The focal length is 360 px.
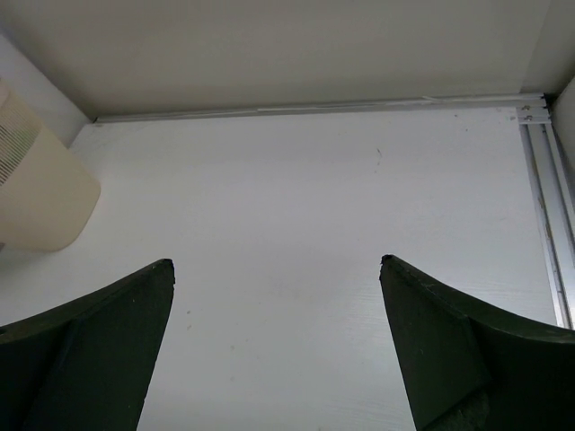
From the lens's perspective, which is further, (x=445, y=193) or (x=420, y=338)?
(x=445, y=193)

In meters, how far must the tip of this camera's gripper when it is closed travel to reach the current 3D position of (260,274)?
0.49

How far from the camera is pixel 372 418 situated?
0.48 m

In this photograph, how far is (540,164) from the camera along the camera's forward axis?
2.057 feet

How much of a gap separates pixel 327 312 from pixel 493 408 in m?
0.51

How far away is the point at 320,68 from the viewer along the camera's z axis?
0.78 m

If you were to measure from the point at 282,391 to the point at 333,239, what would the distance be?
26.2cm

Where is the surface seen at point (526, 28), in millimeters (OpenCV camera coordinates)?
(423, -339, 627)

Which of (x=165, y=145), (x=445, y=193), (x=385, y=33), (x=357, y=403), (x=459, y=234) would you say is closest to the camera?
(x=357, y=403)

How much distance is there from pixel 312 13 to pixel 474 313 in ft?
2.38

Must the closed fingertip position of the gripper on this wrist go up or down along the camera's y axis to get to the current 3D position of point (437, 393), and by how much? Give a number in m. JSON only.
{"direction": "down", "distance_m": 0.029}

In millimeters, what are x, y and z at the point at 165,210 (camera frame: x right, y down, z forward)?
(-265, -16, 760)

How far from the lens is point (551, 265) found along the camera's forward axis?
20.93 inches

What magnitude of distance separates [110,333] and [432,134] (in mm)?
729

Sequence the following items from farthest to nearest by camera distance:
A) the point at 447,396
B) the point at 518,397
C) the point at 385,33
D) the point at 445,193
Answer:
the point at 385,33 → the point at 445,193 → the point at 447,396 → the point at 518,397

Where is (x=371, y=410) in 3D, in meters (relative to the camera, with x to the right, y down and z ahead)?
(0.112, 0.264, 0.481)

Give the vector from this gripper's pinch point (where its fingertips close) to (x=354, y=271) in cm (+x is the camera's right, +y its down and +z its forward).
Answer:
(11.4, 7.0, 44.4)

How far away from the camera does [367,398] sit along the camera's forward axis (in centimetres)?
49.1

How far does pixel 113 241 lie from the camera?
74.5 cm

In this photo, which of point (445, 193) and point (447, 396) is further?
point (445, 193)

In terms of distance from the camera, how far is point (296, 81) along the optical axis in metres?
0.82

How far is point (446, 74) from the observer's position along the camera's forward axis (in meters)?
0.73

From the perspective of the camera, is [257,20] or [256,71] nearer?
[257,20]

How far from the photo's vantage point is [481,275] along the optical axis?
544 mm

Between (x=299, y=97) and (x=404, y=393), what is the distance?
664 mm

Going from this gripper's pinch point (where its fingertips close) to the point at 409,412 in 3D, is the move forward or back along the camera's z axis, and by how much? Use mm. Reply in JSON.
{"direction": "forward", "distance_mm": 321}

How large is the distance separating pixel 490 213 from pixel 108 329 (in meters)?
0.63
